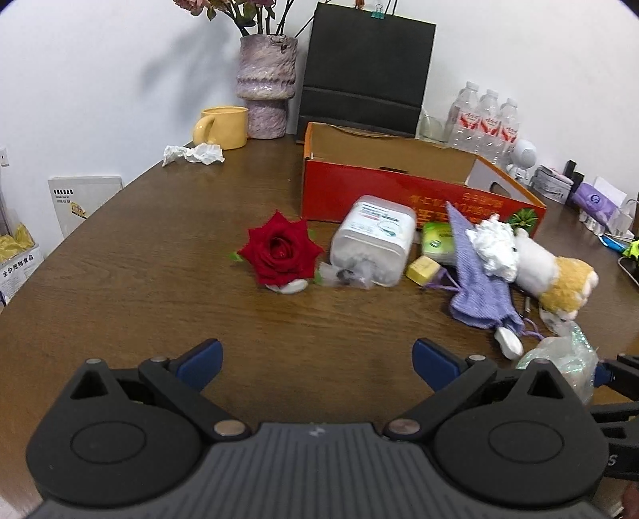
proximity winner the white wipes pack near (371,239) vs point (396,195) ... The white wipes pack near (371,239)
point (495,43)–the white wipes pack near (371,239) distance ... 0.74m
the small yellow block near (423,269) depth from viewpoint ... 0.27m
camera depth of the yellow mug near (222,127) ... 0.51m
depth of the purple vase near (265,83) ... 0.53m
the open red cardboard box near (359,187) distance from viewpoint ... 0.31m
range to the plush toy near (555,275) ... 0.23m
